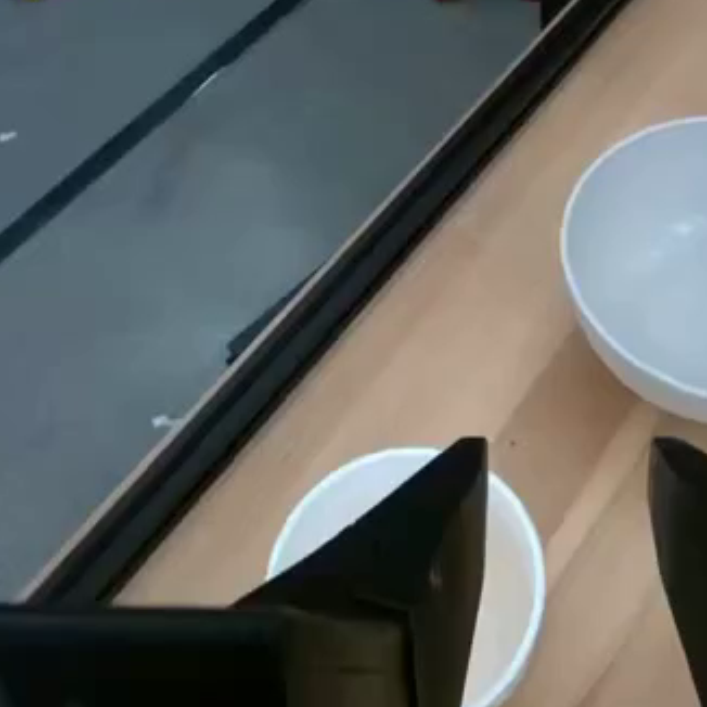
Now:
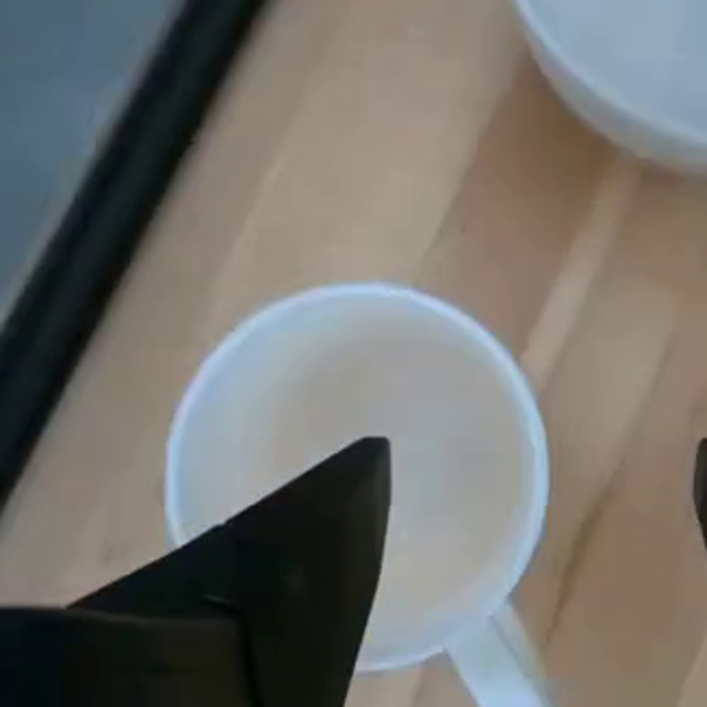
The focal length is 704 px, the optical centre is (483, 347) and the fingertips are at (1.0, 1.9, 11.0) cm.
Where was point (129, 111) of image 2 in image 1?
[286, 326]
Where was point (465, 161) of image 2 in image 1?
[520, 394]
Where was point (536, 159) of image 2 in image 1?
[576, 399]
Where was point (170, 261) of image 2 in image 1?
[287, 434]
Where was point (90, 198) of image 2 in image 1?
[245, 378]
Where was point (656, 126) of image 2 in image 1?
[664, 379]
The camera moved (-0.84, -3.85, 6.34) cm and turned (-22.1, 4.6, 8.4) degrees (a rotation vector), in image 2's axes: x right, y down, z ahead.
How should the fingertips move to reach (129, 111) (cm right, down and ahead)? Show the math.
Same point in image 1: (286, 326)
Lens distortion: small
Without the rotation = (286, 326) rotated by (22.1, -4.6, -8.4) degrees = (181, 71)
Shift in x = 181 - 129 = 52 px
Pixels from centre = 181 - 483 = -302 px
Depth = (focal length * move right - pixels from centre * move ahead) / shift = (704 * (-0.84) - (-302) * 6.34) / 52 = (-591.36 - (-1914.68)) / 52 = 1323.32 / 52 = 25.4 cm
Right of the camera: about -12.9 cm
Down from the camera: about -8.6 cm
From the fingertips = (right, down, depth) - fingertips = (-12.9, -8.6, 25.4) - (1.0, 1.9, 11.0) = (-13.9, -10.5, 14.4) cm
Is that point where the fingertips would close? no
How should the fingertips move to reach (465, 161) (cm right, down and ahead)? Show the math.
Same point in image 1: (520, 394)
Lens distortion: small
Without the rotation = (520, 394) rotated by (22.1, -4.6, -8.4) degrees = (449, 113)
Shift in y = 113 - 161 = -48 px
Pixels from centre = 113 - 347 = -234 px
Depth = (focal length * move down - pixels from centre * move ahead) / shift = (704 * (-3.85) - (-234) * 6.34) / (-48) = (-2710.4 - (-1483.56)) / (-48) = -1226.84 / (-48) = 25.6 cm
Right of the camera = (x - centre x) * depth / focal length = (465 - 483) * 25.6 / 704 = -0.7 cm
Down from the camera = (y - centre y) * depth / focal length = (161 - 347) * 25.6 / 704 = -6.8 cm
From the fingertips = (right, down, depth) - fingertips = (-0.7, -6.8, 25.6) - (1.0, 1.9, 11.0) = (-1.7, -8.7, 14.6) cm
Is that point where the fingertips would close? no
